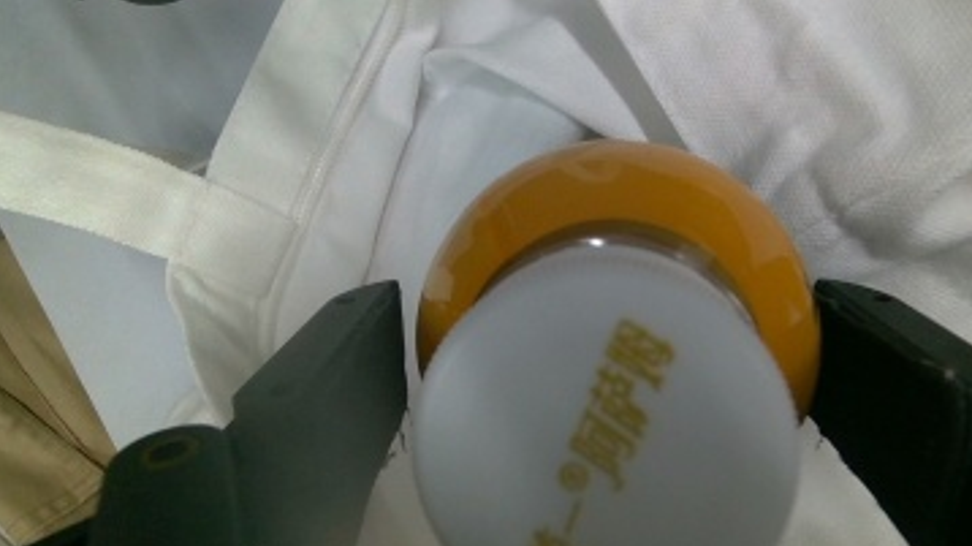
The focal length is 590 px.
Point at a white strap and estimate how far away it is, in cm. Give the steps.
Position in the image: (61, 177)
Edge pixels: (111, 241), (141, 153)
Size in the image = √((141 − 111)² + (241 − 153)²) = 93 px
Physical size ≈ 2.3 cm
Distance = focal length × physical size / size in the image = 590 × 2.3 / 93 = 14.6 cm
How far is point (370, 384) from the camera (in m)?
0.083
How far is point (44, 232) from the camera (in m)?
0.234
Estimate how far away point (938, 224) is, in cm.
9.6
